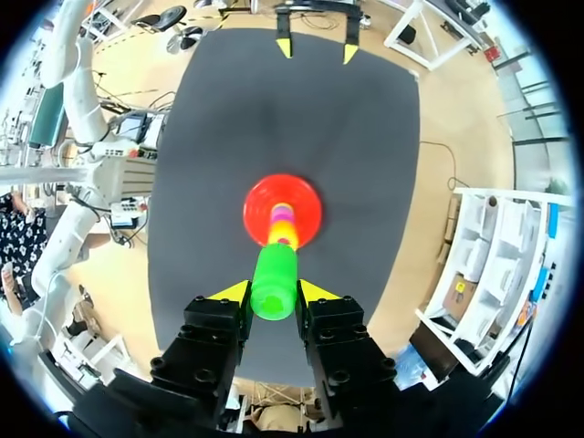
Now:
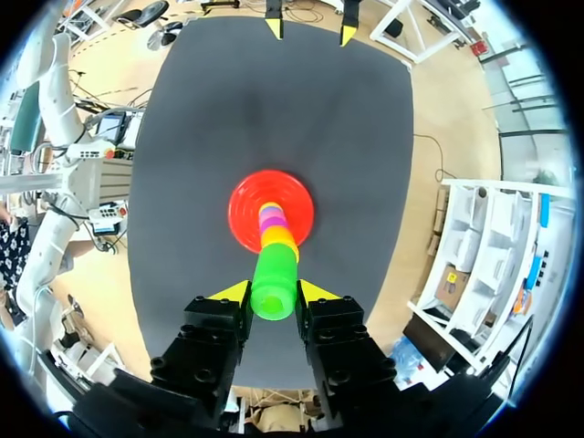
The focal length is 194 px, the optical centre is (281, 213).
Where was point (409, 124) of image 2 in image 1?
[415, 133]
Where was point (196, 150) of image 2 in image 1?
[215, 154]
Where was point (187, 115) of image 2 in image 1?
[207, 121]
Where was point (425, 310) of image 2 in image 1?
[432, 319]
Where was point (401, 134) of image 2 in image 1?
[407, 143]
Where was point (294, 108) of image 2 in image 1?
[305, 117]
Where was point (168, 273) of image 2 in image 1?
[184, 266]
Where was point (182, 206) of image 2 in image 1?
[200, 205]
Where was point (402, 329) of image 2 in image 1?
[409, 337]
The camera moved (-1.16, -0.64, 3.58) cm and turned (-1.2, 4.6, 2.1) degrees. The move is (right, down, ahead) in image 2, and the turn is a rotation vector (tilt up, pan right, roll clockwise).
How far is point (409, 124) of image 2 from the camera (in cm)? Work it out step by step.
In image 1: (415, 133)
Lens distortion: too large to triangulate
Estimated depth ≈ 37.9 cm
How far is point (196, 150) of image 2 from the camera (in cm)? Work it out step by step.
In image 1: (215, 154)
Lens distortion: too large to triangulate
Estimated depth ≈ 36.7 cm
